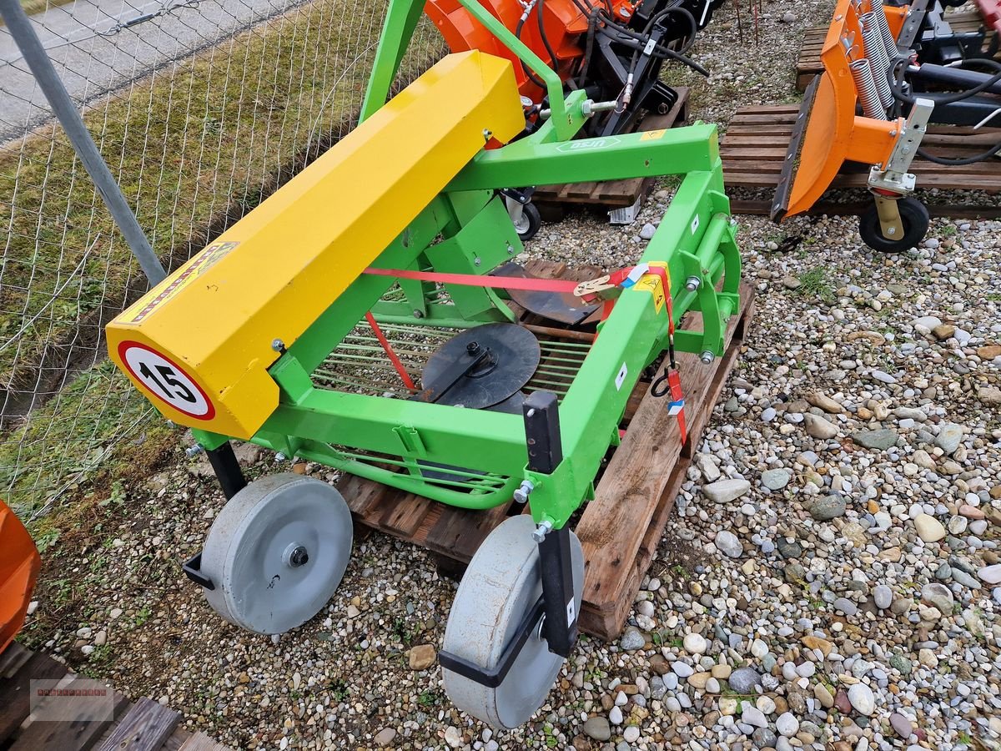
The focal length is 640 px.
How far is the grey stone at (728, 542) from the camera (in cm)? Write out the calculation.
Opposite edges: (717, 533), (741, 554)
Real size ≈ 12.3 cm
Apparent size = √((741 − 717)² + (554 − 533)²) = 32 px
Depth = focal length × real size ÷ apparent size = 640 × 12.3 ÷ 32 = 246.0 cm
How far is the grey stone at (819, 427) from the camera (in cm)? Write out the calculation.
Opposite edges: (803, 420), (838, 431)
Real size ≈ 15.7 cm
Apparent size = √((838 − 803)² + (431 − 420)²) = 37 px
Depth = focal length × real size ÷ apparent size = 640 × 15.7 ÷ 37 = 271.6 cm
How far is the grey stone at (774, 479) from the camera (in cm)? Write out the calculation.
Opposite edges: (761, 477), (790, 477)
Real size ≈ 12.2 cm
Apparent size = 790 − 761 = 29 px
Depth = focal length × real size ÷ apparent size = 640 × 12.2 ÷ 29 = 269.2 cm
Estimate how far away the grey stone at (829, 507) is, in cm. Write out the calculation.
Opposite edges: (808, 508), (845, 508)
Real size ≈ 14.4 cm
Apparent size = 845 − 808 = 37 px
Depth = focal length × real size ÷ apparent size = 640 × 14.4 ÷ 37 = 249.1 cm
